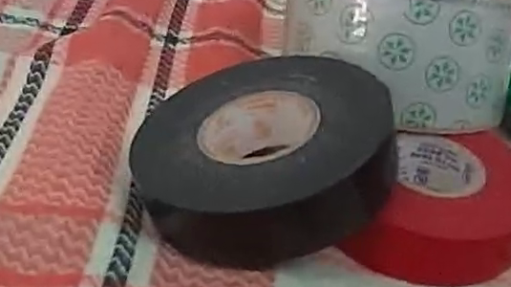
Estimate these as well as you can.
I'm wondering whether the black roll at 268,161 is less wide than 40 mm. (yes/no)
no
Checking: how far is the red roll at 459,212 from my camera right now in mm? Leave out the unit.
191
